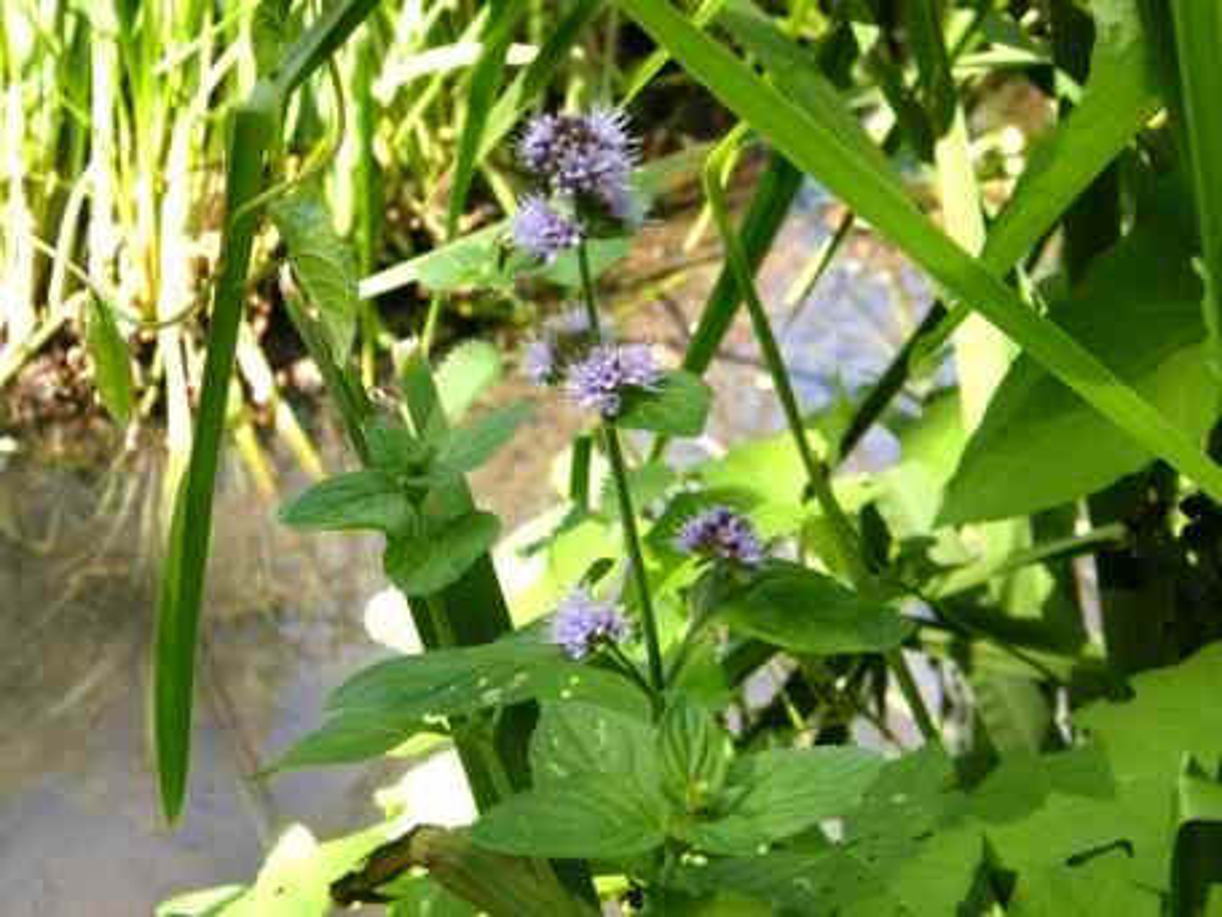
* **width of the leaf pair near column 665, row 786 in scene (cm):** 3
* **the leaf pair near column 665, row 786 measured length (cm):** 9
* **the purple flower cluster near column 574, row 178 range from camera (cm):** 62
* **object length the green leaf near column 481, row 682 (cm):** 7
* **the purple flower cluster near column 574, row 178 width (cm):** 3
